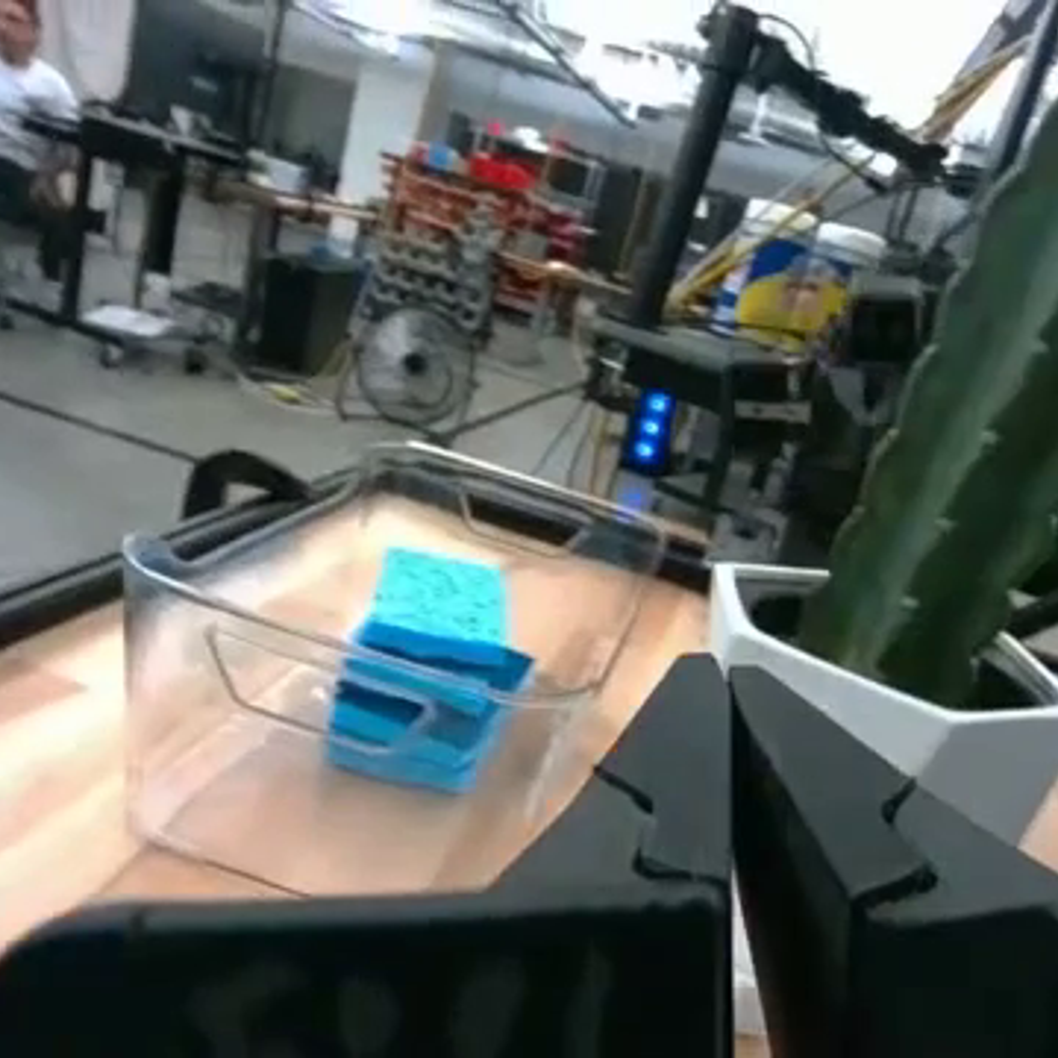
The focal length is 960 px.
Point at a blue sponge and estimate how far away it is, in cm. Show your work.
Pixel: (442, 612)
Opposite edges: (378, 596), (508, 622)
Size in pixels = √((508 - 378)² + (622 - 596)²) = 133 px
True size ≈ 6.1 cm
Depth = focal length · true size / size in pixels = 960 · 6.1 / 133 = 44.0 cm
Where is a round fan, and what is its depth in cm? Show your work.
Pixel: (415, 351)
Opposite edges: (357, 367), (468, 367)
Size in pixels = 468 - 357 = 111 px
True size ≈ 36.9 cm
Depth = focal length · true size / size in pixels = 960 · 36.9 / 111 = 319.1 cm
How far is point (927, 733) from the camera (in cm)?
29.7
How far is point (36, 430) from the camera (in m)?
2.371
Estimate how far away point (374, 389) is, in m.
3.186
